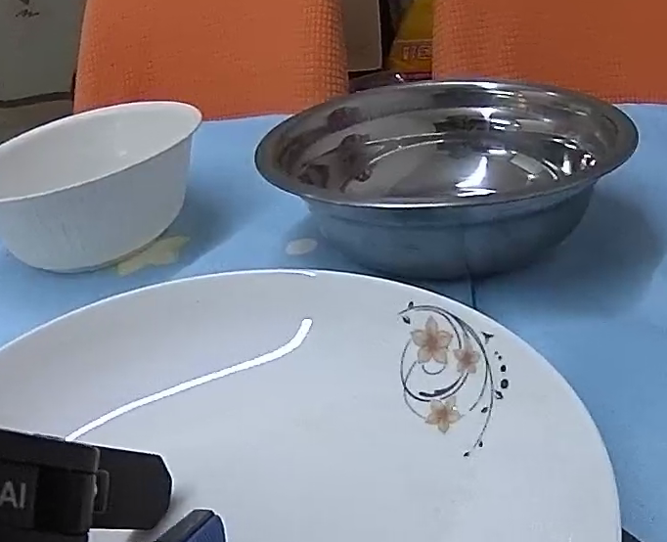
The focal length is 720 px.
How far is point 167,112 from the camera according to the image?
34.7 cm

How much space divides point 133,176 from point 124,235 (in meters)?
0.030

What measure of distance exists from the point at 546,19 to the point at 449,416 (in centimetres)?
75.2

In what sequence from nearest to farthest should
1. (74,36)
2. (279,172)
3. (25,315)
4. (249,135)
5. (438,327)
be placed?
1. (438,327)
2. (279,172)
3. (25,315)
4. (249,135)
5. (74,36)

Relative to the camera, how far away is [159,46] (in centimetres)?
86.9

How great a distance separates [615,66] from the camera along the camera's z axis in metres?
0.797

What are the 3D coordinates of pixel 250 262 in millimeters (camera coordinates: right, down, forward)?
(-33, -4, 295)

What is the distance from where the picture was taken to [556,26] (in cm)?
80.2

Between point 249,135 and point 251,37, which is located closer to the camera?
point 249,135

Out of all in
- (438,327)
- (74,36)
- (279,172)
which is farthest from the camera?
(74,36)

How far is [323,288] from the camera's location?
0.195m

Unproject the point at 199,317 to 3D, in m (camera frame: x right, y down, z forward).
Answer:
(-0.037, 0.012, 0.199)

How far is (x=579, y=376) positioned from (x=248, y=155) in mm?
249

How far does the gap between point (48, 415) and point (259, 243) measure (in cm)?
14.1

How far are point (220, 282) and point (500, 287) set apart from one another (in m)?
0.104

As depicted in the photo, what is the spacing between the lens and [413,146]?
0.313m

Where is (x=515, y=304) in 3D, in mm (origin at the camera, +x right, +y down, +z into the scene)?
(62, 11, 243)

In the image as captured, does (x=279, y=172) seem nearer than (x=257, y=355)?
No

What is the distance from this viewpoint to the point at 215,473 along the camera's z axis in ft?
0.553

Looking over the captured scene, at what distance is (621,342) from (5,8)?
1.555 metres

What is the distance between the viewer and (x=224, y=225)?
328 millimetres

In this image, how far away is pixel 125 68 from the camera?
2.902ft

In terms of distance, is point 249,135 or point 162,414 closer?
point 162,414
